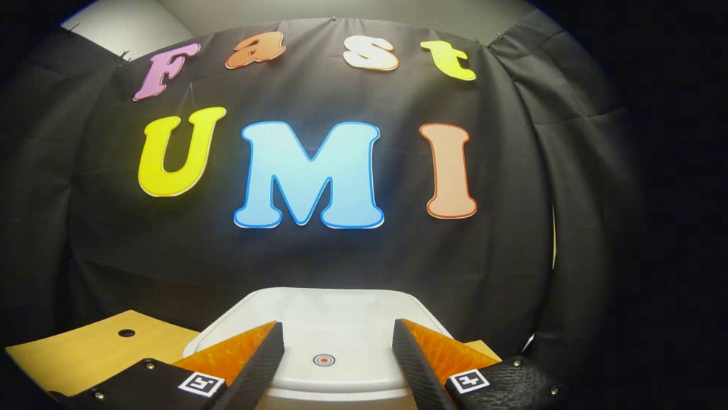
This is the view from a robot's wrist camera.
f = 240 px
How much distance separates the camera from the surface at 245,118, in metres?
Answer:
Roughly 0.519 m
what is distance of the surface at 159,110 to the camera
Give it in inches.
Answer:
Roughly 17.9 in
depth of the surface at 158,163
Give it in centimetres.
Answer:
Roughly 44.3 cm
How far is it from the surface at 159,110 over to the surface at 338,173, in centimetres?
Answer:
Roughly 62.8 cm
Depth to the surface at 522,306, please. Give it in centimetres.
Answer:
Roughly 56.1 cm
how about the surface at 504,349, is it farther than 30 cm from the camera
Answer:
Yes
